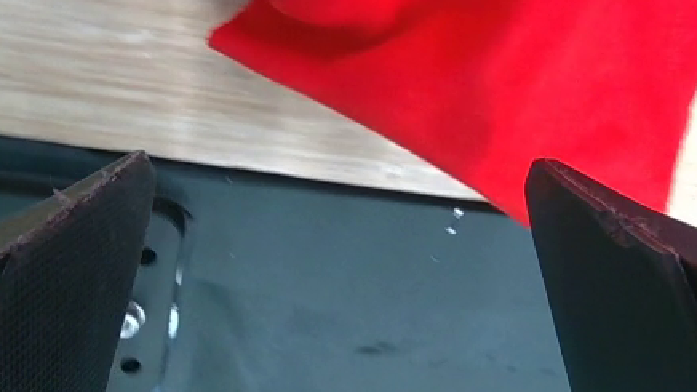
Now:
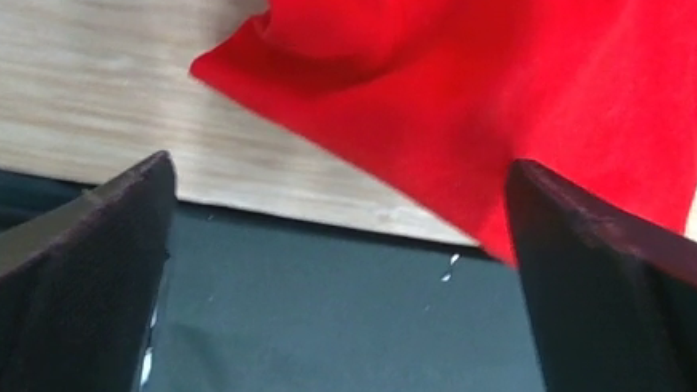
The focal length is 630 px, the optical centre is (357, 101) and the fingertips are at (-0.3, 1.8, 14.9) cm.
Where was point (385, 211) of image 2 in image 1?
[392, 169]
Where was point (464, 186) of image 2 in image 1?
[467, 144]
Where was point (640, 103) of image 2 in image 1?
[628, 61]
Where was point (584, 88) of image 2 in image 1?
[574, 48]
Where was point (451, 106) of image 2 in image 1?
[450, 68]
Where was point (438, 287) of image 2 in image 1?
[446, 239]
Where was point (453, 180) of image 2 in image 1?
[456, 138]
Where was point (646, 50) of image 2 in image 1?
[633, 11]
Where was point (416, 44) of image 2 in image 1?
[415, 11]
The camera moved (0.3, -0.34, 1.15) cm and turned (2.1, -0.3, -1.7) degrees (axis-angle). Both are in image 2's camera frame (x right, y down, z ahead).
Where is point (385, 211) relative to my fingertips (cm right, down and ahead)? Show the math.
Same point in image 1: (392, 169)
Lens distortion: small
Corrected for the turn = (392, 169) rotated by (-2.1, 0.3, 1.7) degrees = (393, 194)
Disparity in y = 194 − 211 = -17 px
Pixels from centre = 194 − 101 = 93 px
Depth = (focal length × move down − pixels from centre × move ahead) / disparity = (630 × (-0.34) − 93 × 1.15) / (-17) = (-214.2 − 106.95) / (-17) = -321.15 / (-17) = 18.9 cm
Right of the camera = (x − centre x) × depth / focal length = (385 − 357) × 18.9 / 630 = 0.8 cm
Down from the camera = (y − centre y) × depth / focal length = (211 − 101) × 18.9 / 630 = 3.3 cm
From the fingertips = (right, down, depth) − fingertips = (0.8, 3.3, 18.9) − (-0.3, 1.8, 14.9) = (1.1, 1.5, 4.0) cm
Is that point where the fingertips would close? no
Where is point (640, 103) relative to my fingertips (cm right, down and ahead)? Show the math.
Same point in image 1: (628, 61)
Lens distortion: small
Corrected for the turn = (628, 61) rotated by (-2.1, 0.3, 1.7) degrees = (632, 92)
Disparity in y = 92 − 103 = -11 px
Pixels from centre = 92 − 101 = -9 px
Depth = (focal length × move down − pixels from centre × move ahead) / disparity = (630 × (-0.34) − (-9) × 1.15) / (-11) = (-214.2 − (-10.35)) / (-11) = -203.85 / (-11) = 18.5 cm
Right of the camera = (x − centre x) × depth / focal length = (640 − 357) × 18.5 / 630 = 8.3 cm
Down from the camera = (y − centre y) × depth / focal length = (103 − 101) × 18.5 / 630 = 0.1 cm
From the fingertips = (right, down, depth) − fingertips = (8.3, 0.1, 18.5) − (-0.3, 1.8, 14.9) = (8.6, -1.7, 3.6) cm
Is that point where the fingertips would close? no
